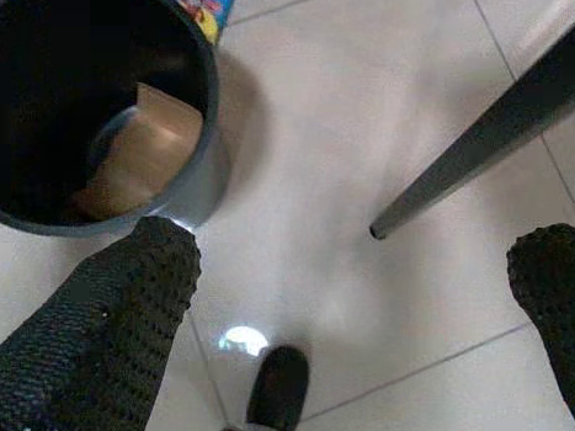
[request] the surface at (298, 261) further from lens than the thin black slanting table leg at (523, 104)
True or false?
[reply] True
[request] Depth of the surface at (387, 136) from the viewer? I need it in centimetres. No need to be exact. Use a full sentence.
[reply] The surface at (387, 136) is at a depth of 71 cm.
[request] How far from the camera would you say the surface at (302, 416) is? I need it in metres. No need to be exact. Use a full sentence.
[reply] The depth of the surface at (302, 416) is 0.66 m.
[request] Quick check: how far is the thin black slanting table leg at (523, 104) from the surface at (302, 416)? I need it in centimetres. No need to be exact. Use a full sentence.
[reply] The actual distance between the thin black slanting table leg at (523, 104) and the surface at (302, 416) is close to 55 cm.
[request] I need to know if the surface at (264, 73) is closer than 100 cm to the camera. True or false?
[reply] True
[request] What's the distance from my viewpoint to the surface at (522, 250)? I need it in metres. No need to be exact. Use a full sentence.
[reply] Seen from the camera, the surface at (522, 250) lies at a depth of 0.10 m.
